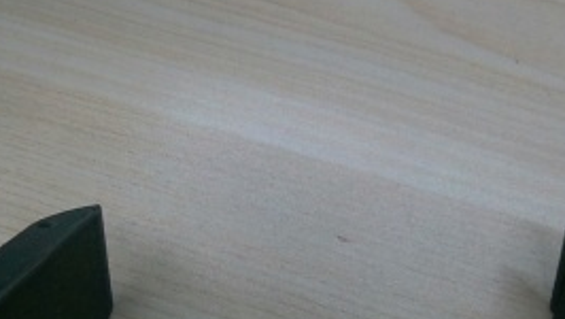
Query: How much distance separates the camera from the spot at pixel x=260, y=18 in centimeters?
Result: 11.1 cm
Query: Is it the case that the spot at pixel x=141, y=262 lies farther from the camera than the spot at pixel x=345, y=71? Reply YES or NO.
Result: NO
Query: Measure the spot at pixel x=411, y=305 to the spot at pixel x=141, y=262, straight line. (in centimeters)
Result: 4.6 cm
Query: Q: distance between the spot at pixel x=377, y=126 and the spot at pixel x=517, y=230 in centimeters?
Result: 3.3 cm
